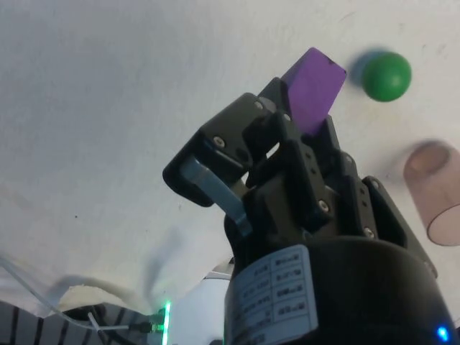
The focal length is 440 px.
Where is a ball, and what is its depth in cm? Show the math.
Location: (386, 76)
Edge pixels: (386, 53), (386, 101)
Size in the image = 101 - 53 = 48 px
Real size ≈ 4.2 cm
Depth = focal length * real size / size in the image = 440 * 4.2 / 48 = 38.5 cm
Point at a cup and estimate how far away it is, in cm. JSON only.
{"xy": [434, 191], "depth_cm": 43.6}
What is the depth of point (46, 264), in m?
0.61
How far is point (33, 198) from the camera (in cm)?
52.3
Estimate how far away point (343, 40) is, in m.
0.40
